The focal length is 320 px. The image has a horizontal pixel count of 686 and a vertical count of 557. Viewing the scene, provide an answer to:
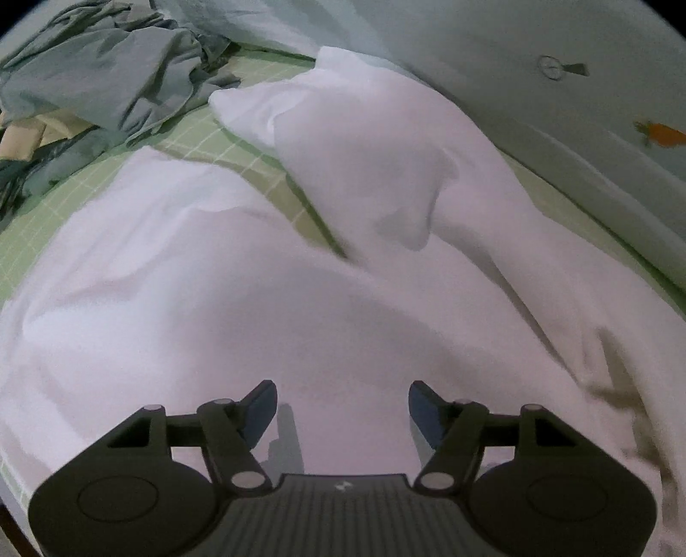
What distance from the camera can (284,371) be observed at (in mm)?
200

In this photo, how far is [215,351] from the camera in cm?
19.8

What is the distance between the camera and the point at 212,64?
366mm

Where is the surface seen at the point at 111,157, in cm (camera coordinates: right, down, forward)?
(-28.3, -17.7, 27.3)

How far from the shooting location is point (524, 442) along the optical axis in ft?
0.231

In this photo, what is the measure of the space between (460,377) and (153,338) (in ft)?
0.724

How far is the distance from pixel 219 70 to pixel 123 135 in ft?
0.761

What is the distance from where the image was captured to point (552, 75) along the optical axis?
0.588 ft

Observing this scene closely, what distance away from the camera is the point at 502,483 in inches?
2.12

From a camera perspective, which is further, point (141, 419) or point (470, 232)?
point (470, 232)

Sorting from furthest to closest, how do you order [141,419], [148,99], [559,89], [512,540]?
[148,99] > [559,89] > [141,419] > [512,540]

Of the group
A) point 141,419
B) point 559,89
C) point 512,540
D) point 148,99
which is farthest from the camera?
point 148,99

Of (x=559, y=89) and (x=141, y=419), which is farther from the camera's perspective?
(x=559, y=89)

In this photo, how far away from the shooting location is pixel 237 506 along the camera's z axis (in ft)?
0.161

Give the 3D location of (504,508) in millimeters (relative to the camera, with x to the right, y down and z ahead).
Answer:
(30, 39, 46)

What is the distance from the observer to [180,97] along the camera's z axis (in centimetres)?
28.4

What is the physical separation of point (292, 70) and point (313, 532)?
1.755ft

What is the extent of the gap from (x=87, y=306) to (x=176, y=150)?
201 mm

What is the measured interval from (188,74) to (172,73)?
2.2 centimetres

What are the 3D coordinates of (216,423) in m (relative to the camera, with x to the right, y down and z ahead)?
(-0.037, 0.034, 0.081)

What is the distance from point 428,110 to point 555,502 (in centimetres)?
35.3

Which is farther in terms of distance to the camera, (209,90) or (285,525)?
(209,90)

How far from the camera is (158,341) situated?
7.67 inches
